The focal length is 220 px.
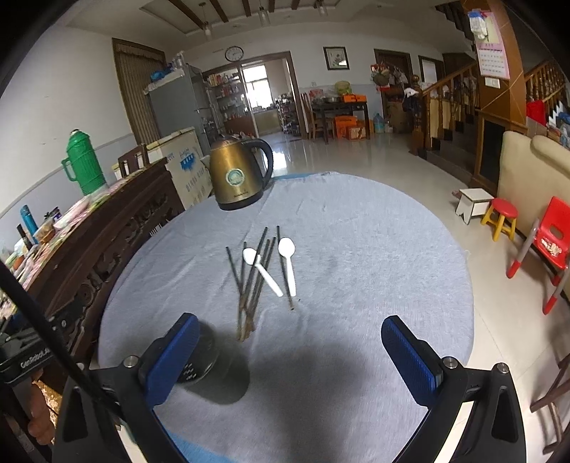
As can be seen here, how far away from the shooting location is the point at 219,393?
0.234m

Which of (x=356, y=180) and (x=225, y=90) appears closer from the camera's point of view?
(x=356, y=180)

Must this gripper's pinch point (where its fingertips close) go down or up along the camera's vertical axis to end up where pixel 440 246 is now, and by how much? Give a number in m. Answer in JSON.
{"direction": "up", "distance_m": 0.045}

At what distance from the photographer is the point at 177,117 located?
2324 mm

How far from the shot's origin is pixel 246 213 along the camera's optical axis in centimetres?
64.9

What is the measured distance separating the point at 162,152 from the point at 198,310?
1699 mm

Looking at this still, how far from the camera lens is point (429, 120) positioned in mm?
2237

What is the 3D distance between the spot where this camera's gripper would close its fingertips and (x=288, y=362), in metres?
0.193

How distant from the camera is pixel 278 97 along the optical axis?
4.031 metres

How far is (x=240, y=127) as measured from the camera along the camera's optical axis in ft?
13.488

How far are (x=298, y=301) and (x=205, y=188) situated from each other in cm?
253.9

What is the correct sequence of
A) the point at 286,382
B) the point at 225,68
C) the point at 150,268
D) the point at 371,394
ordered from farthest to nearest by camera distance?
the point at 225,68 > the point at 150,268 > the point at 286,382 > the point at 371,394

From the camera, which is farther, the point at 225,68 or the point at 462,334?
the point at 225,68

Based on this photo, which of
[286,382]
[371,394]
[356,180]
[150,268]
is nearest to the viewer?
[371,394]

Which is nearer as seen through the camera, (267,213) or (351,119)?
(267,213)

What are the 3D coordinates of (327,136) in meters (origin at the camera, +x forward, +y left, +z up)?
(3.839, -0.766, 2.242)

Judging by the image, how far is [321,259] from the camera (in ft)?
1.415

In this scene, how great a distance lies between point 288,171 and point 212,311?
269.4cm

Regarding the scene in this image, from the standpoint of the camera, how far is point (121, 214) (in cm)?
57.9

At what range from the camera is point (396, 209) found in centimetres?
52.4

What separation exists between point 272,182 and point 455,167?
8.267 ft

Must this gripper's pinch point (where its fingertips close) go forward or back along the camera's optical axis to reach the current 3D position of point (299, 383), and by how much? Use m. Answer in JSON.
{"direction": "forward", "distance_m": 0.123}

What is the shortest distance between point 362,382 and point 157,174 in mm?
1037

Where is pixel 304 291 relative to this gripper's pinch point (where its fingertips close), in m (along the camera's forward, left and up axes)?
(0.247, -0.026, -0.034)

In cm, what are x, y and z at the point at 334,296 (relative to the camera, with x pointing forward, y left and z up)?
(35.7, -7.6, -7.6)

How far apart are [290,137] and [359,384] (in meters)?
5.093

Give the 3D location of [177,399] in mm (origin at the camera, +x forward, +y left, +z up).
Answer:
(244, 170, -226)
